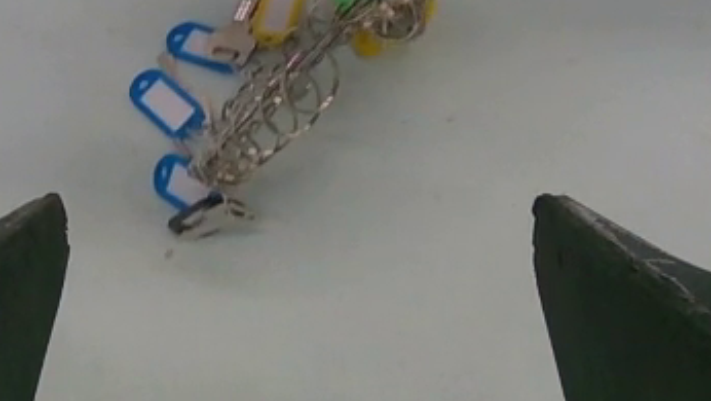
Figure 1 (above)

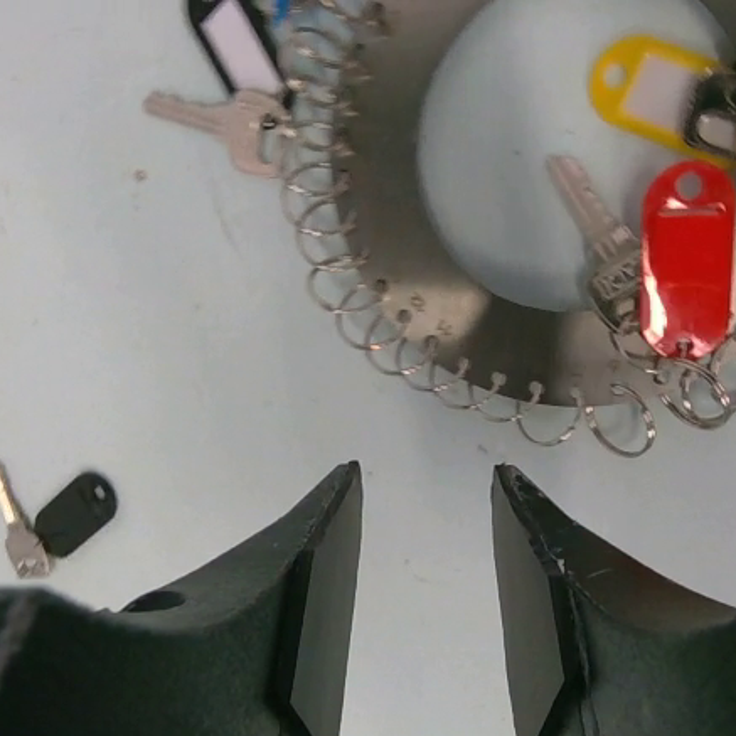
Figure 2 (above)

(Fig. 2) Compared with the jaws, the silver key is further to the left in the image.
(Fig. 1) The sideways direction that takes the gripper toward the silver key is left.
